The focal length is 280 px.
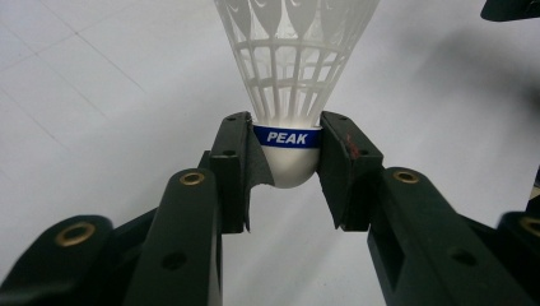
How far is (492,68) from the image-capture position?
0.277 m

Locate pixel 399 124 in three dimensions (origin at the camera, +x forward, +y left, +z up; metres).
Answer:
(0.226, -0.106, 0.024)

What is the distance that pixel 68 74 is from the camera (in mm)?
187

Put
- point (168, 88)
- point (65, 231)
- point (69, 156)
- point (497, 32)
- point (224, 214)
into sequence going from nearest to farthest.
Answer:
1. point (65, 231)
2. point (224, 214)
3. point (69, 156)
4. point (168, 88)
5. point (497, 32)

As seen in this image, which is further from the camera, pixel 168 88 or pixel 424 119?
pixel 424 119

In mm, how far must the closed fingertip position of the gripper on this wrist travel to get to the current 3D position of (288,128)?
21

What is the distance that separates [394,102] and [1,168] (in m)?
0.274

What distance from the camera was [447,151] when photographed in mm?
225

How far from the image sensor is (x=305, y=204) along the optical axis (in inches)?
7.20

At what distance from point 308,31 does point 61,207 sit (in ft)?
0.537

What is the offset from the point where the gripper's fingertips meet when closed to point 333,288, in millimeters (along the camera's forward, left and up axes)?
(57, -33, -86)

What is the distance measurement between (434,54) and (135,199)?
0.293m

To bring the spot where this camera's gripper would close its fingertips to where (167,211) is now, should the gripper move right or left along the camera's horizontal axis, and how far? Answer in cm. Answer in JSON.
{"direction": "left", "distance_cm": 2.8}

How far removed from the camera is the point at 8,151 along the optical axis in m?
0.160

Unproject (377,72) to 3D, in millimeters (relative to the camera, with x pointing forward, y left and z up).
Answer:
(245, -95, 72)

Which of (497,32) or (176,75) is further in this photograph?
(497,32)

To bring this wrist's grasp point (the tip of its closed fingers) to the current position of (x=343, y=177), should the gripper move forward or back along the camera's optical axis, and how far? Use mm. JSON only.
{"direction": "back", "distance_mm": 26}

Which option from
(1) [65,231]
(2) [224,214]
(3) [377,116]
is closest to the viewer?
(1) [65,231]

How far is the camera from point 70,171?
0.162 meters

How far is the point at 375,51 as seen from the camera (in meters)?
0.255

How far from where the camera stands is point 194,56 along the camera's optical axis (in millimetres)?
213

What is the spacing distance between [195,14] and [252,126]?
0.183m

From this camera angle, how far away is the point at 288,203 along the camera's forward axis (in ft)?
0.593

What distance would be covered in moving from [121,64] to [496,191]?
11.88 inches

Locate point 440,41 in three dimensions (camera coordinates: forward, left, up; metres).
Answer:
(0.279, -0.173, 0.114)

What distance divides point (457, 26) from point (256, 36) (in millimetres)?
321

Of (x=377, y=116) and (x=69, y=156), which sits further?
(x=377, y=116)
